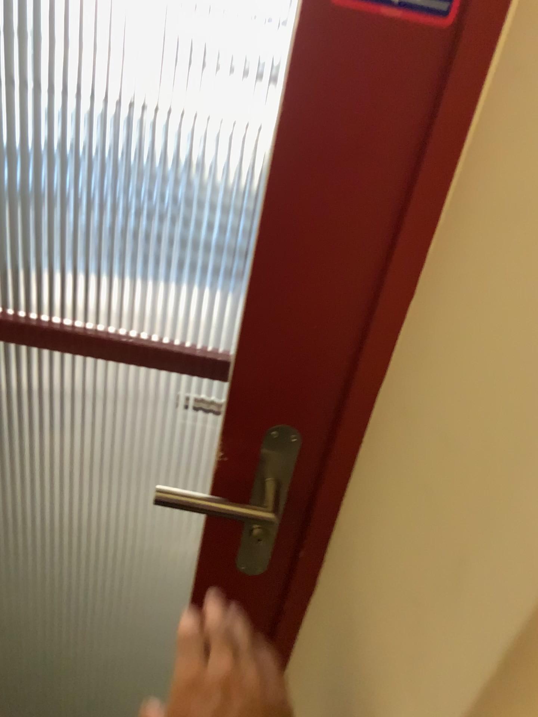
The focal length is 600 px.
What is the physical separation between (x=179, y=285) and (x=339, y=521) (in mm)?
963

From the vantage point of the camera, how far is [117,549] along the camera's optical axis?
5.77 feet

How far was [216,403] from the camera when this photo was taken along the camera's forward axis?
2.06m

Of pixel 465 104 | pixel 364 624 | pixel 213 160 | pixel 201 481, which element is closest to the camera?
pixel 465 104

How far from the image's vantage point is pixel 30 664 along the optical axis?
56.4 inches

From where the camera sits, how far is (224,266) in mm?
1314

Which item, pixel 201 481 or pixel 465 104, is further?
pixel 201 481

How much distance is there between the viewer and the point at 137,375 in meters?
2.55

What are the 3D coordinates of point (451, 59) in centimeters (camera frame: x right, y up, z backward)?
(13, 22, -43)

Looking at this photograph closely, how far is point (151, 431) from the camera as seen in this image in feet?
7.32

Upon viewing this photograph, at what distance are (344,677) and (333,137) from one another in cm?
45

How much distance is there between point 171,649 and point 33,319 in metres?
1.18

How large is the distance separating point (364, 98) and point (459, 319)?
192 millimetres

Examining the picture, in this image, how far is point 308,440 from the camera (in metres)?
0.62

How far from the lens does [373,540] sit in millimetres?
498

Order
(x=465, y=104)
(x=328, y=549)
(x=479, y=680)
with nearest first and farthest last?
(x=479, y=680) < (x=465, y=104) < (x=328, y=549)

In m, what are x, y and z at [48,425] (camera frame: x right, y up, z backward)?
(-0.80, -0.25, -2.15)

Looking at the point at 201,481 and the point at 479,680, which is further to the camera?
the point at 201,481

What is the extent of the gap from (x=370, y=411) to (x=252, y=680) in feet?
1.55

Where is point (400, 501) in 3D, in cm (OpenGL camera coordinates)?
(10, -11, -44)

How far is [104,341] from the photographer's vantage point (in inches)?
25.8

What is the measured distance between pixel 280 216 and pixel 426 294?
140 mm
